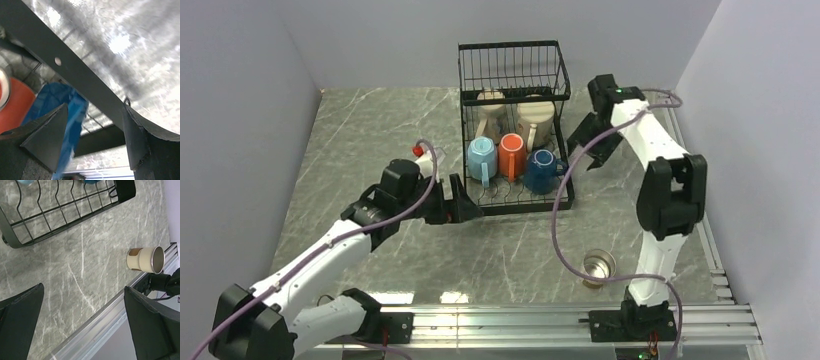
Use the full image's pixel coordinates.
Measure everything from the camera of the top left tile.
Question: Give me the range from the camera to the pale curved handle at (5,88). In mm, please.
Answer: 201

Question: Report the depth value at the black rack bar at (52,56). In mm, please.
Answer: 150

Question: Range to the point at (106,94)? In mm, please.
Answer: 195

